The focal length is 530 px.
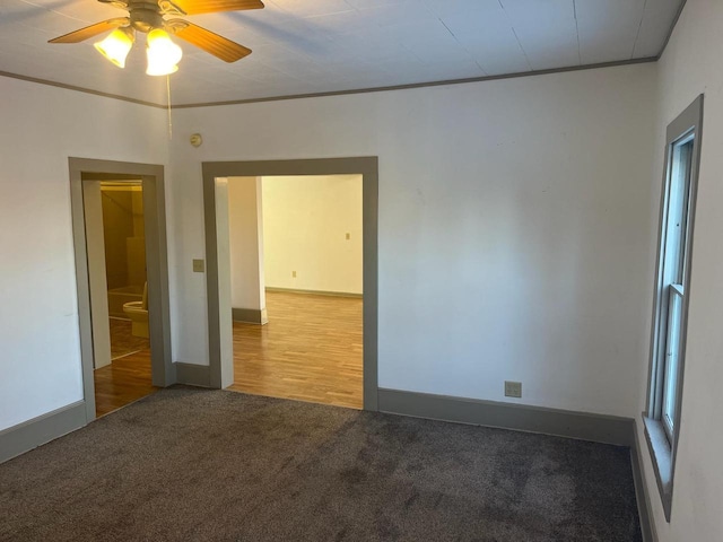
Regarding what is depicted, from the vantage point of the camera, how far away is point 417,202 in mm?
3809

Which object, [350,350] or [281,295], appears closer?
[350,350]

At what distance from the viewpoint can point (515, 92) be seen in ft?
11.4

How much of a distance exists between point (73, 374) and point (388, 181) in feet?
8.65

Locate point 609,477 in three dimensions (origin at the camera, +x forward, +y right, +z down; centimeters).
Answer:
(308, 143, 119)

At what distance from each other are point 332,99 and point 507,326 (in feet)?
6.85

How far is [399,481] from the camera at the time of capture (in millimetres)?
3074

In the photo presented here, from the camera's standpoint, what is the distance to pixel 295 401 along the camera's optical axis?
4.36 meters

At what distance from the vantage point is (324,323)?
7.17 m

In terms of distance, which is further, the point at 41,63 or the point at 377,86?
the point at 377,86

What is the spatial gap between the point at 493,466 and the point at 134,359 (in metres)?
3.95

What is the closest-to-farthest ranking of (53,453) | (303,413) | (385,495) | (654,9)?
(654,9)
(385,495)
(53,453)
(303,413)

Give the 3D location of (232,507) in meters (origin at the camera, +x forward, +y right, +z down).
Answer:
(2.84, -0.69, 1.26)

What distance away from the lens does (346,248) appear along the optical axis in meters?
9.05

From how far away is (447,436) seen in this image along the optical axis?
3.66 metres

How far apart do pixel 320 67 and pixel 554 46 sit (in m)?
1.35

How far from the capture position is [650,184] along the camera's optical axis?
3.21 metres

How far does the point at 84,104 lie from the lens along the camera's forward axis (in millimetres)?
3795

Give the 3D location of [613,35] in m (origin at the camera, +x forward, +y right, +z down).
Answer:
(2.68, 1.27, -1.19)

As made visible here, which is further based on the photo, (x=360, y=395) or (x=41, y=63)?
(x=360, y=395)

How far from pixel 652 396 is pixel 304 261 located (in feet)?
23.7

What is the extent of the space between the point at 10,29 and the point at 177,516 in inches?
99.8

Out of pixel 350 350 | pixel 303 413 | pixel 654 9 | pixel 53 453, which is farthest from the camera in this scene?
pixel 350 350
